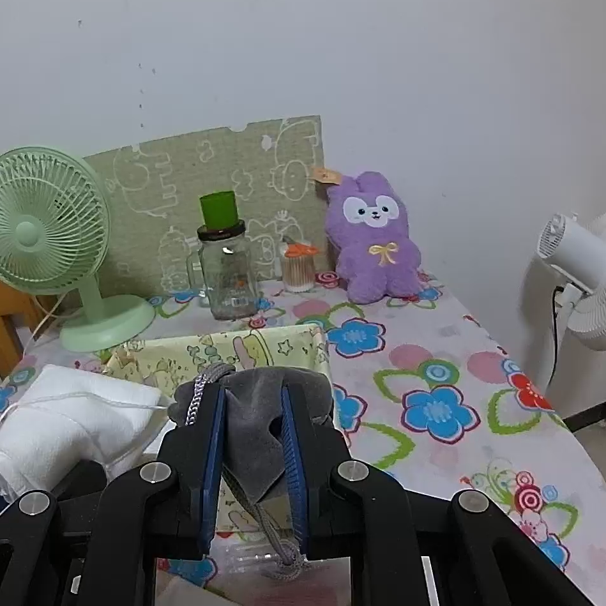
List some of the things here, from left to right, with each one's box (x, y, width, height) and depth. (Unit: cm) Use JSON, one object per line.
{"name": "green patterned board", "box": [87, 116, 241, 180], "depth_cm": 65.8}
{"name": "purple plush toy", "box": [326, 171, 95, 133], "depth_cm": 57.5}

